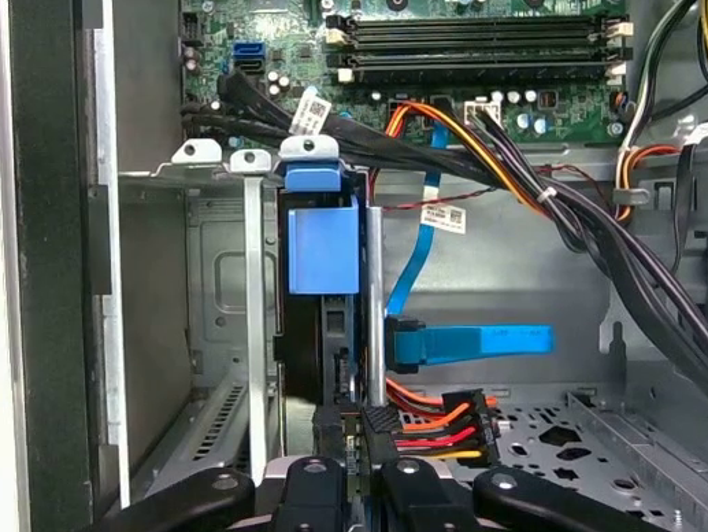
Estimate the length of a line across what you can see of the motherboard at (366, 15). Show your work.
Actual span ≈ 24.2 cm
Edges: (182, 15), (625, 15)
Apparent span = 625 - 182 = 443 px
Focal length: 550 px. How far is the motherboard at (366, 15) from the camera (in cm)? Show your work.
Distance from the camera = focal length * actual span / apparent span = 550 * 24.2 / 443 = 30.0 cm
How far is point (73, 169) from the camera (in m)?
0.150
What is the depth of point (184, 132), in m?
0.296
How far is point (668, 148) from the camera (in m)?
0.268
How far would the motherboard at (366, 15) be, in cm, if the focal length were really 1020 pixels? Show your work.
Distance from the camera = focal length * actual span / apparent span = 1020 * 24.2 / 443 = 55.7 cm
